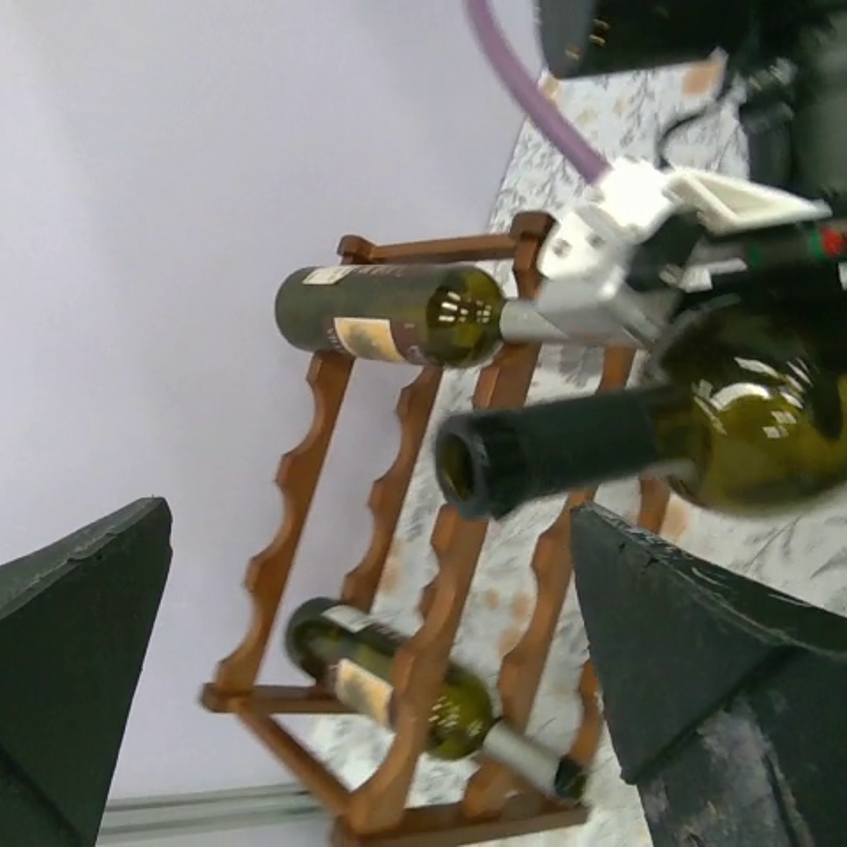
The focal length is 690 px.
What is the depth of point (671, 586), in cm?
9.9
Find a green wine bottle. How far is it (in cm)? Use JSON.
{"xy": [754, 406], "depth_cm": 19.4}
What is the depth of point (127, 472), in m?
0.665
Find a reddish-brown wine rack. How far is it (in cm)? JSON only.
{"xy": [500, 807], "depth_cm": 51.4}
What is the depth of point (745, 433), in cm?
19.5
